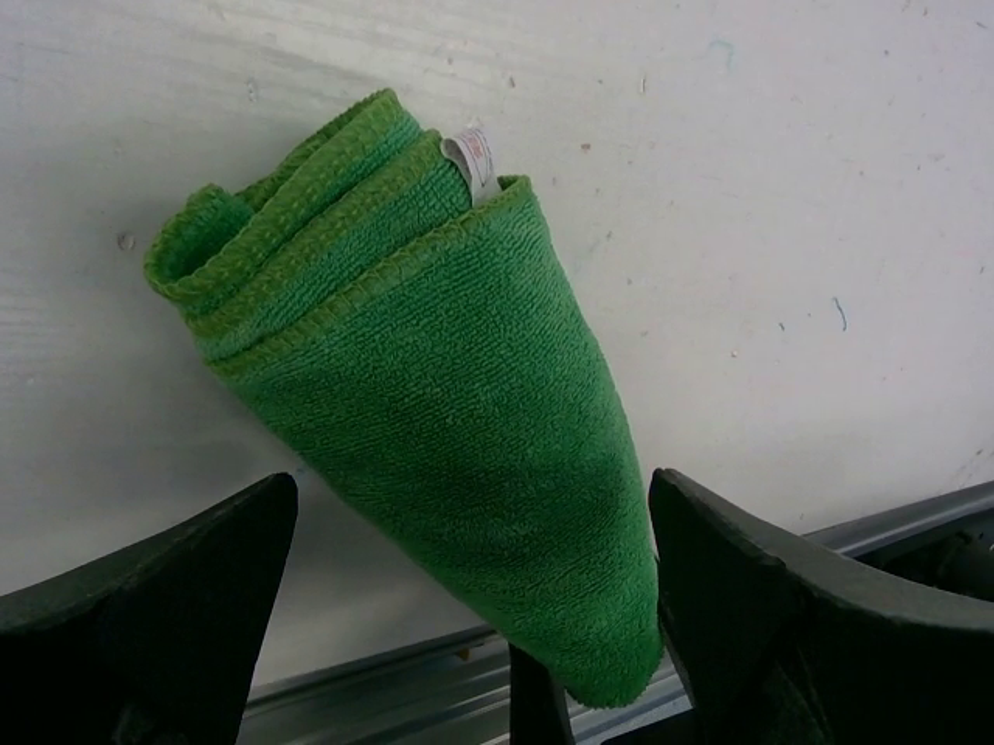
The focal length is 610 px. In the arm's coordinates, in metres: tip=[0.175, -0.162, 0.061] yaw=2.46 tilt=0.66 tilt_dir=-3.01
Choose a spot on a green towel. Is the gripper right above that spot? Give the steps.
Green towel: pixel (395, 322)
Spot straight below the gripper: (473, 477)
Gap right in the picture ~ -0.020 m
Gap up in the picture ~ 0.044 m
Picture right, in the arm's axes = (cos(yaw), sin(yaw)) = (cos(2.46), sin(2.46)) = (-0.777, 0.630)
Picture up, in the arm's axes = (-sin(yaw), cos(yaw)) = (-0.630, -0.777)
Move = gap right * picture right + gap up * picture up = -0.020 * (-0.777, 0.630) + 0.044 * (-0.630, -0.777) = (-0.012, -0.047) m
Goal = tip + move = (0.175, -0.162) + (-0.012, -0.047) = (0.163, -0.209) m
Distance to move = sqrt((-0.012)**2 + (-0.047)**2) = 0.049 m
Lined up (within 0.02 m)? 0.049 >= 0.02, so no
